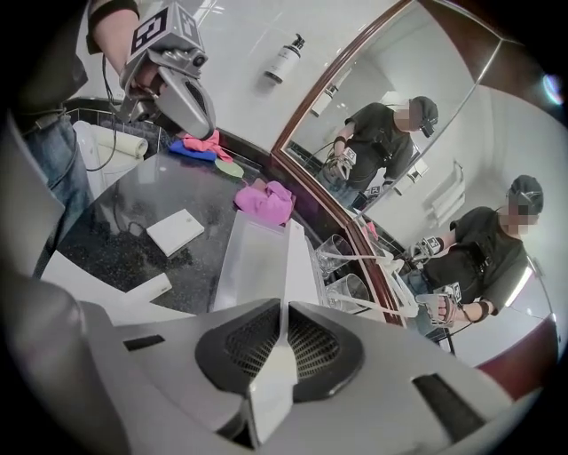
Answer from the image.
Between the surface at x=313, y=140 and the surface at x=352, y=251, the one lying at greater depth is the surface at x=313, y=140.
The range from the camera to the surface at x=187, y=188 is 28 centimetres.
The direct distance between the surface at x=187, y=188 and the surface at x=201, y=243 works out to 16 centimetres.
